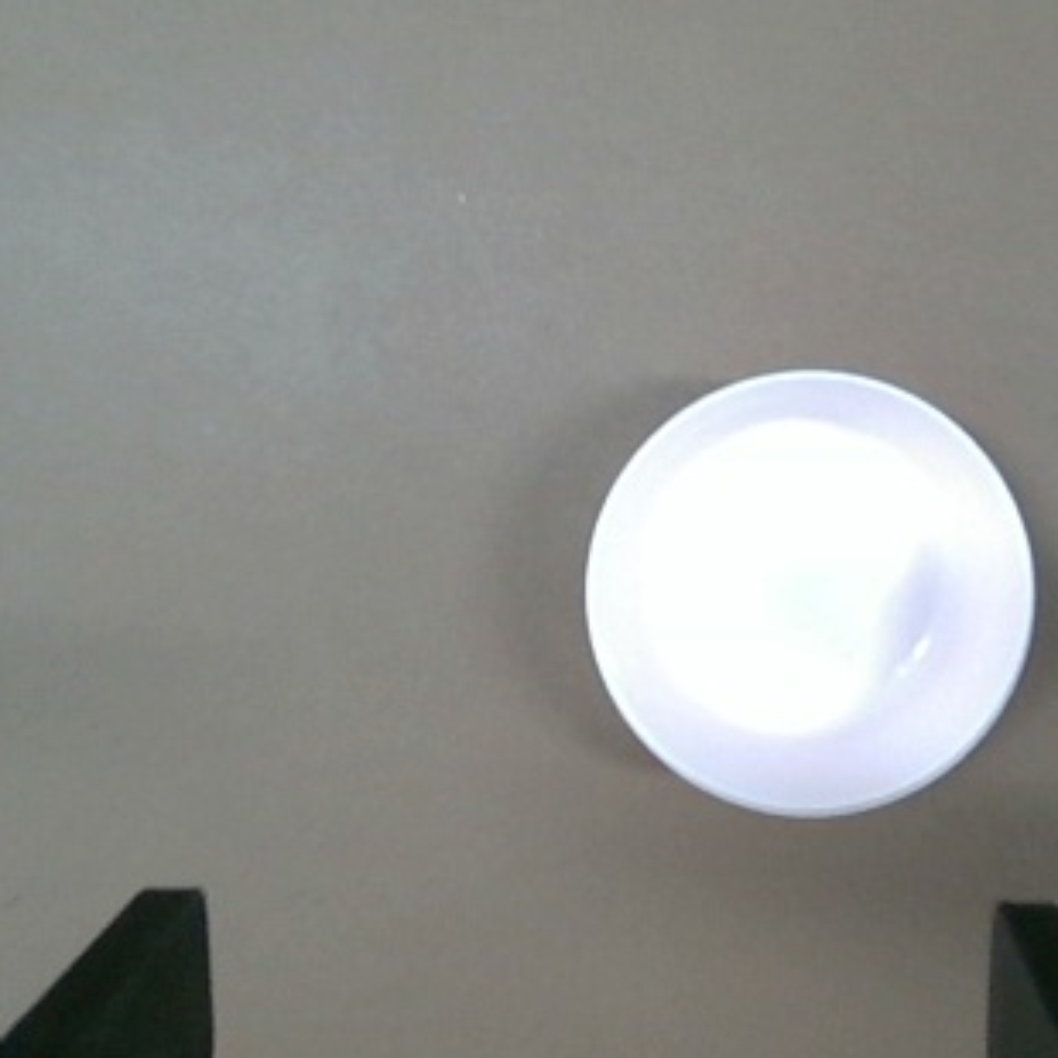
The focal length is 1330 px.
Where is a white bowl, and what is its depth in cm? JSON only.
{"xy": [806, 583], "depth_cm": 39.2}
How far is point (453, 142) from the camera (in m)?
0.395
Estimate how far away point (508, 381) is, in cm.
39.8
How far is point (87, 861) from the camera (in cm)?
40.3
